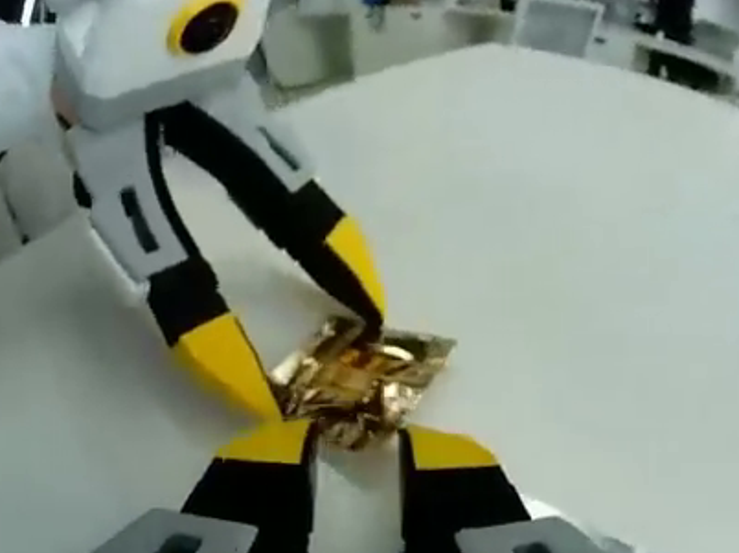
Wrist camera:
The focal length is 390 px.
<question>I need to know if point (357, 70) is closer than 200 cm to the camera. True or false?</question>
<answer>False</answer>
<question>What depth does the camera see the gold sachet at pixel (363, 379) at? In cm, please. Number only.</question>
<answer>14.7</answer>
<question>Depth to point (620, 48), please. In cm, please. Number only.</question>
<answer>146.3</answer>
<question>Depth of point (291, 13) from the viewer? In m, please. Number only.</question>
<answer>2.753</answer>
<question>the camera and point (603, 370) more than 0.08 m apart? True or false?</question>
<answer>True</answer>
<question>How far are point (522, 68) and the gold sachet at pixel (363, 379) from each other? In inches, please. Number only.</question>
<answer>25.2</answer>
